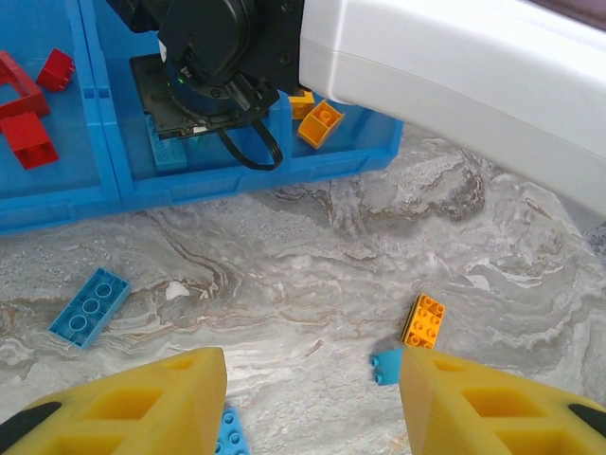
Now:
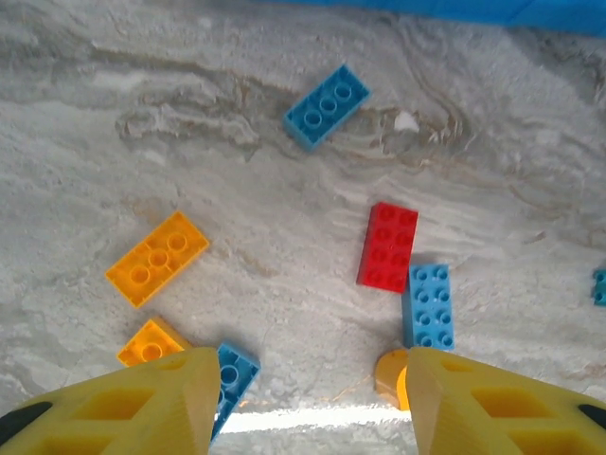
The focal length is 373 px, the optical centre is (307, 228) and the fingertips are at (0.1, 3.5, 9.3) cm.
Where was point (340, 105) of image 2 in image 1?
[102, 302]
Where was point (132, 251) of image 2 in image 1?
out of view
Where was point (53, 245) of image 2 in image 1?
out of view
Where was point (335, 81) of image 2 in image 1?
[95, 282]
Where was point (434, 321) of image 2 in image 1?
out of view
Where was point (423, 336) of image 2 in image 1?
out of view
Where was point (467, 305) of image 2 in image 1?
[270, 432]
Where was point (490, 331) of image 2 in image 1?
[297, 447]
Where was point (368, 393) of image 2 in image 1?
out of view
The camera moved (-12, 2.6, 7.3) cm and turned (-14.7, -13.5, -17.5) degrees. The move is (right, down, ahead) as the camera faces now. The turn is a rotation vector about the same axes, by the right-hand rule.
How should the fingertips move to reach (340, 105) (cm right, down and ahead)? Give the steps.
Same point in image 1: (102, 302)
Lens distortion: small
With the camera's turn undone = (102, 302) rotated by (14.7, 13.5, 17.5) degrees = (207, 158)
Shift in x = 207 - 340 = -133 px
Pixels from centre = 207 - 307 = -100 px
Depth = (focal length · move right - pixels from centre · move ahead) / shift = (373 · (-12) - (-100) · 7.3) / (-133) = (-4476 - (-730)) / (-133) = -3746 / (-133) = 28.2 cm
Right of the camera = (x - centre x) · depth / focal length = (340 - 307) · 28.2 / 373 = 2.5 cm
Down from the camera = (y - centre y) · depth / focal length = (105 - 228) · 28.2 / 373 = -9.3 cm
Offset = (right, down, depth) - fingertips = (2.5, -9.3, 28.2) - (0.1, 3.5, 9.3) = (2.4, -12.8, 18.9) cm
Between the fingers? no
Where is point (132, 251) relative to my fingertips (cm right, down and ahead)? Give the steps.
Same point in image 1: out of view, so can't triangulate
Depth by eye ≈ 24.4 cm
Right of the camera ≈ -11.6 cm
Down from the camera ≈ 1.6 cm
Offset = (right, down, depth) - fingertips = (-11.6, 1.6, 24.4) - (0.1, 3.5, 9.3) = (-11.7, -1.9, 15.1) cm
Between the fingers? no
